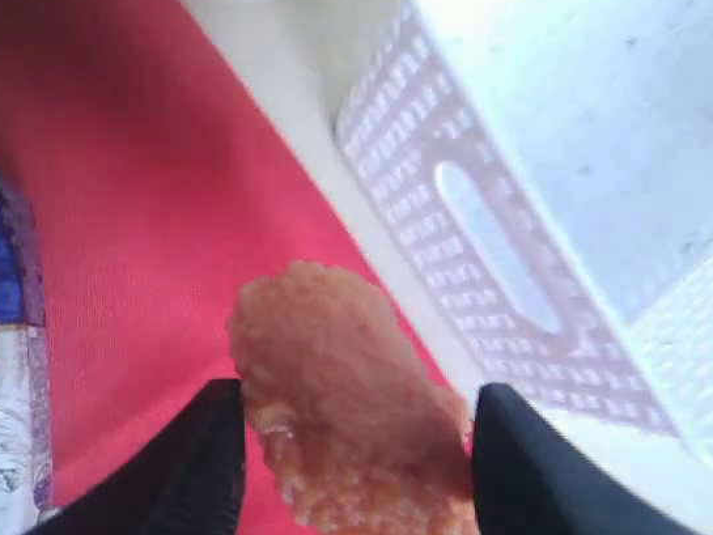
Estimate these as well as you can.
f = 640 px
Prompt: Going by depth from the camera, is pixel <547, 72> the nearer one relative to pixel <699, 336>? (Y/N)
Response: N.

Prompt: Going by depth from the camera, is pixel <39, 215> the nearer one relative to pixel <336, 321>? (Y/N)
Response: N.

